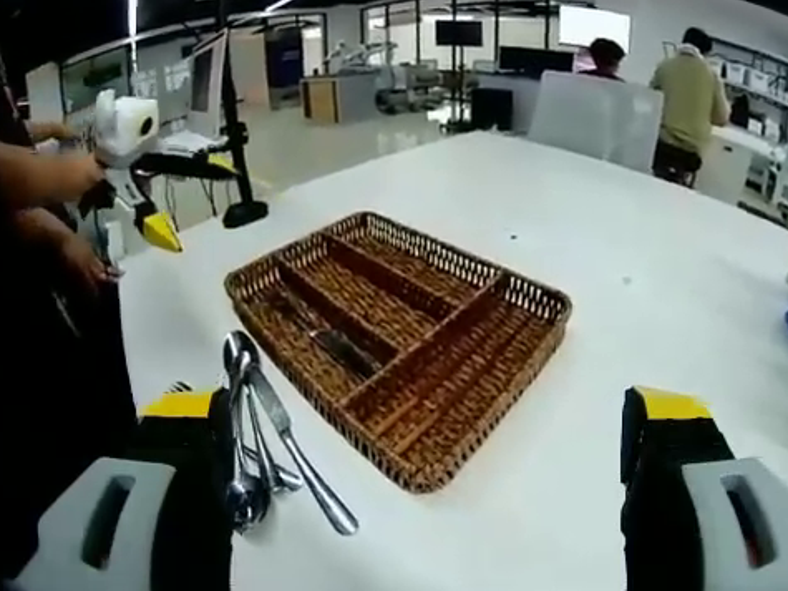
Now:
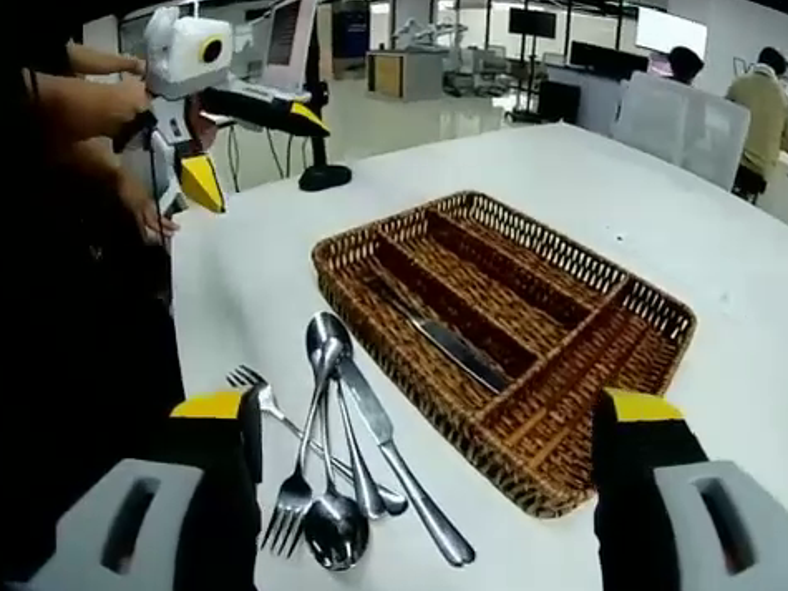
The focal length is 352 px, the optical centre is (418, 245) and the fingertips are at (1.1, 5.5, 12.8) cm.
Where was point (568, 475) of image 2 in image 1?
[439, 455]
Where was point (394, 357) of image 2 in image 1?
[288, 363]
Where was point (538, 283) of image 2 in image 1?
[414, 287]
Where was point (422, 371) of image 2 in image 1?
[310, 372]
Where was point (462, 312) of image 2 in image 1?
[342, 320]
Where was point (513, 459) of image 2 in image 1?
[378, 440]
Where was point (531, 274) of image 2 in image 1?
[408, 281]
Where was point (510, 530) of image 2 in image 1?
[389, 504]
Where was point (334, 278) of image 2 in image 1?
[243, 302]
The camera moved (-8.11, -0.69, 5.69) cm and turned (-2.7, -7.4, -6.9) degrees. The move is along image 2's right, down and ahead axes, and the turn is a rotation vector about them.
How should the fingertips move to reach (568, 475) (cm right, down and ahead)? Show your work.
In image 1: (439, 455)
Lens distortion: too large to triangulate
Depth by eye ≈ 20.4 cm
Right of the camera ≈ 11.2 cm
Down from the camera ≈ 17.3 cm
From the fingertips = (right, down, depth) − fingertips = (11.2, 17.3, 20.4) − (1.1, 5.5, 12.8) = (10.1, 11.8, 7.6) cm
Would the fingertips close on that exact spot? no
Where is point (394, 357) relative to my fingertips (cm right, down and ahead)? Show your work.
In image 1: (288, 363)
Lens distortion: too large to triangulate
Depth by eye ≈ 27.3 cm
Right of the camera ≈ -2.0 cm
Down from the camera ≈ 9.1 cm
From the fingertips = (right, down, depth) − fingertips = (-2.0, 9.1, 27.3) − (1.1, 5.5, 12.8) = (-3.1, 3.6, 14.5) cm
Would the fingertips close on that exact spot? no
